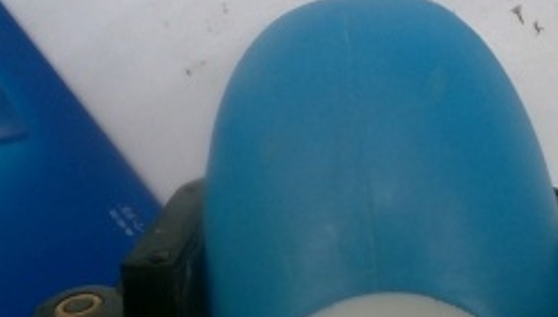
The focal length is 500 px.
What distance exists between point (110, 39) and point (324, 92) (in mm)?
173

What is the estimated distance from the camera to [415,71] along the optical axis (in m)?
0.083

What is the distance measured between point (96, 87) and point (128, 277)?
179mm

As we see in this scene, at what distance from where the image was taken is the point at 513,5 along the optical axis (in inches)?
7.84

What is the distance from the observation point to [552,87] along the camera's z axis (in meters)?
0.205

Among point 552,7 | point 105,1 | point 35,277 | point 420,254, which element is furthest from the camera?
point 105,1

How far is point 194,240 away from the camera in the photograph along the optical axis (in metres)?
0.085

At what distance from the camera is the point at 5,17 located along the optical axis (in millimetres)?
228

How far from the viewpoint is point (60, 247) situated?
6.95 inches

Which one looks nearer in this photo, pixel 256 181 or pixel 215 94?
pixel 256 181

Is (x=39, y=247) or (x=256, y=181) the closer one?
(x=256, y=181)

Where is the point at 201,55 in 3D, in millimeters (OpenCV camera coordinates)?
(-34, -45, 224)

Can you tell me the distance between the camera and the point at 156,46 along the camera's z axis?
0.227 metres

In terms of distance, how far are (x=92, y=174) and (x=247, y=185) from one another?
15.1 centimetres

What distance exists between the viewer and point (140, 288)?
0.075 m

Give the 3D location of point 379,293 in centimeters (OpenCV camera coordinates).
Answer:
(1.4, 1.9, 6.8)

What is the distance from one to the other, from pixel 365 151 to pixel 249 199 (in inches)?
0.79

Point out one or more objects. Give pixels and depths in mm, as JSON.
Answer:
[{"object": "bottle", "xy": [381, 188], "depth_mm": 73}]
